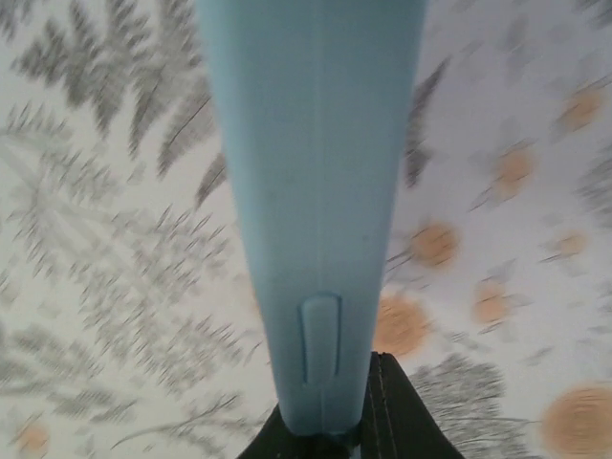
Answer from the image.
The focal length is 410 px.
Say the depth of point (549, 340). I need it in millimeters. Approximately 171 millimeters.
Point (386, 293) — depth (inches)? Around 6.7 inches.
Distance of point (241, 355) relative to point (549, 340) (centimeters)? Straight line: 13.5 centimeters.
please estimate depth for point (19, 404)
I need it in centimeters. 19.0 centimeters, roughly.
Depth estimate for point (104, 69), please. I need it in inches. It's 6.2 inches away.
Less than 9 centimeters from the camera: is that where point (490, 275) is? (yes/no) no
